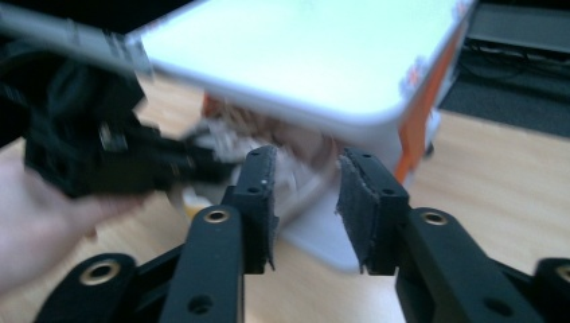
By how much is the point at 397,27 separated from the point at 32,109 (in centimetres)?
23.7

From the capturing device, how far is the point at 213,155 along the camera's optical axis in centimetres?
24.8

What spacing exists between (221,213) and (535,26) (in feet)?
6.45

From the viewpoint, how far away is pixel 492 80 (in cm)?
147.0

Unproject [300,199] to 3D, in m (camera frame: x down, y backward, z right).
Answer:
(0.035, -0.266, 0.014)

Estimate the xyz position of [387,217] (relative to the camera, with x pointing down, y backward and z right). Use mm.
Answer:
(14, -75, 26)

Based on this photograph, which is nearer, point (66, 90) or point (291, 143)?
point (66, 90)

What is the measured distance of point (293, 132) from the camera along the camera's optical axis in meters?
0.27

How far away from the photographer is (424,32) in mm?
200

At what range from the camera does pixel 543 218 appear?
0.896 feet

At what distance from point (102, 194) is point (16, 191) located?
4.3 cm

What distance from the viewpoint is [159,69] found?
222 millimetres

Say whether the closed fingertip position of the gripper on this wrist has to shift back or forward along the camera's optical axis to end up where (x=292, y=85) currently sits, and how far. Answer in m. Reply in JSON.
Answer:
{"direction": "forward", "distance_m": 0.066}

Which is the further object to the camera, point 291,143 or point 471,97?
point 471,97

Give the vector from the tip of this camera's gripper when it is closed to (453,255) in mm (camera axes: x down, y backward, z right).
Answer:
(12, 55, 25)

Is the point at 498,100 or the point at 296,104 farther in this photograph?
the point at 498,100

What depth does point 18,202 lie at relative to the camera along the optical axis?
16.5cm

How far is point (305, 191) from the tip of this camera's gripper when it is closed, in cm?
15.5

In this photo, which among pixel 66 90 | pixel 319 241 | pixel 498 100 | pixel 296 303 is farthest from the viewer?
pixel 498 100

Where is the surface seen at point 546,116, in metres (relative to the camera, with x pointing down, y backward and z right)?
(-0.192, -1.244, 1.123)

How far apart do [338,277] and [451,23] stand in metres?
0.22

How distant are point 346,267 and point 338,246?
0.02 metres

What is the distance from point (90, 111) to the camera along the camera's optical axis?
0.17 meters

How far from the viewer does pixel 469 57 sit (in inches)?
64.98

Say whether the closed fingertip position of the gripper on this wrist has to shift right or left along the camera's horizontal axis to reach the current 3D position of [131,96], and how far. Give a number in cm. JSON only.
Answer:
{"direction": "left", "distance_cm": 10.4}

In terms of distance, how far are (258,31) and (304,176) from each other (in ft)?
0.42

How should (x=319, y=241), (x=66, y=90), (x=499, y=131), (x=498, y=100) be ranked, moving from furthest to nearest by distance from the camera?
(x=498, y=100)
(x=499, y=131)
(x=319, y=241)
(x=66, y=90)
